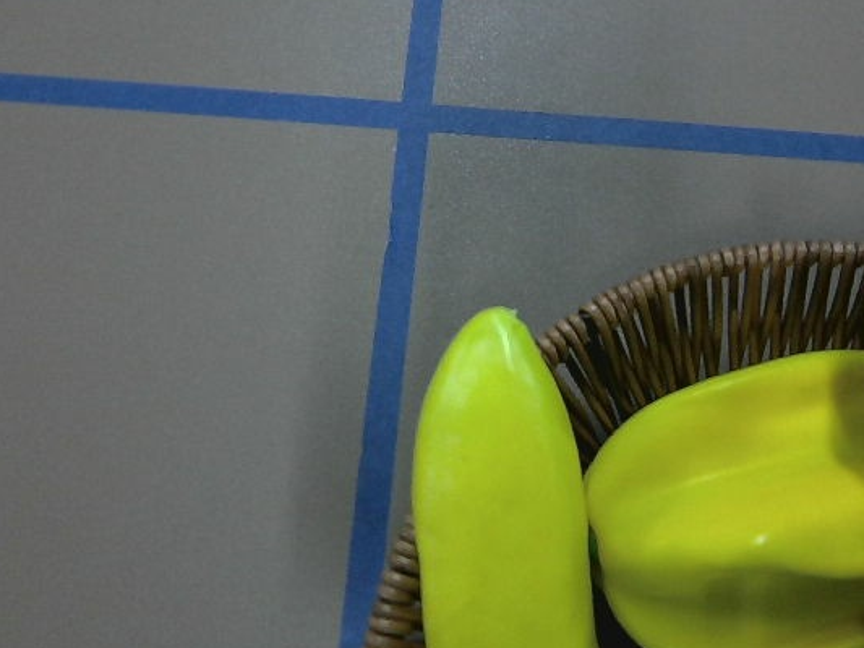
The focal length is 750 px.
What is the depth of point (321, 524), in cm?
21.5
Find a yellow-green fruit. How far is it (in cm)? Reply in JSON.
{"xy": [498, 475], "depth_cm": 15.0}
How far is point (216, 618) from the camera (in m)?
0.21
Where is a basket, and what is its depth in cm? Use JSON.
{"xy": [725, 310], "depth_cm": 20.8}
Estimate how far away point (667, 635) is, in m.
0.16
